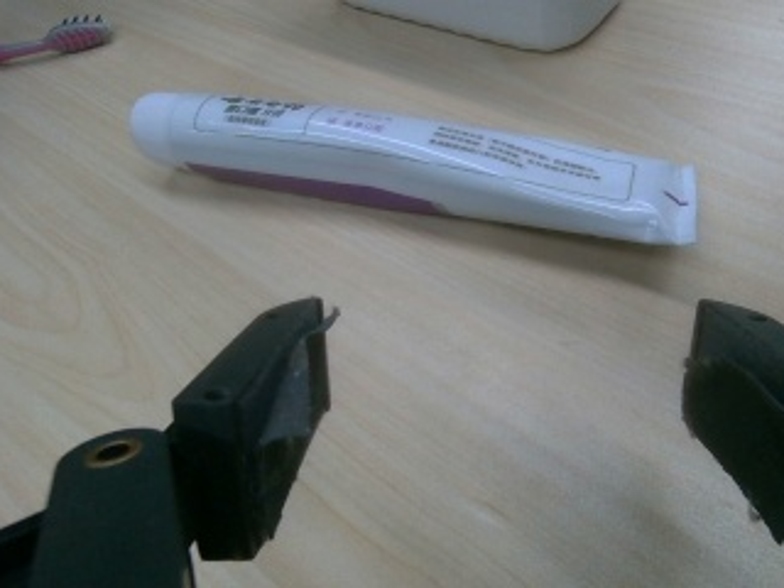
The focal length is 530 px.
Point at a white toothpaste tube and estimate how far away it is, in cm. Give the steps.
Location: (380, 160)
Opposite edges: (131, 121), (695, 208)
Span in pixels = √((695 - 131)² + (208 - 121)²) = 571 px
True span ≈ 19.7 cm
Depth = focal length × true span / span in pixels = 530 × 19.7 / 571 = 18.3 cm
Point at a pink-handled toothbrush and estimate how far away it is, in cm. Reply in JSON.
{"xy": [82, 33], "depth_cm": 28.2}
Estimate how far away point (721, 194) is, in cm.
17.3
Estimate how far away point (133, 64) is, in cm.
27.1
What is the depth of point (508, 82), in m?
0.221
